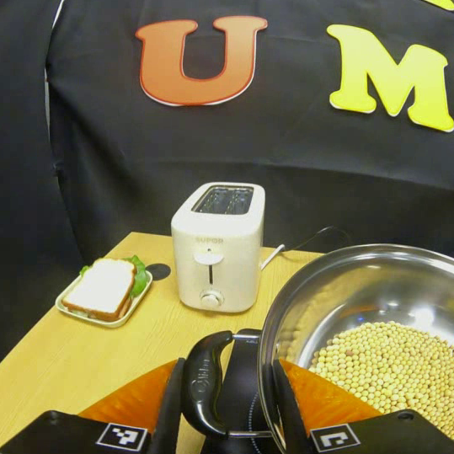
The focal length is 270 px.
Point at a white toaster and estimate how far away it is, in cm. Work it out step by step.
Position in the image: (218, 217)
Edge pixels: (174, 243), (259, 249)
Apparent span = √((259 - 174)² + (249 - 243)²) = 85 px
True span ≈ 10.9 cm
Depth = focal length × true span / apparent span = 270 × 10.9 / 85 = 34.6 cm
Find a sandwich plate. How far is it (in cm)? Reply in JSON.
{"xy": [72, 312], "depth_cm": 33.1}
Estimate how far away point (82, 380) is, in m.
0.247
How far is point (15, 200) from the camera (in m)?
0.470
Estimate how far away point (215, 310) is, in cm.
37.9
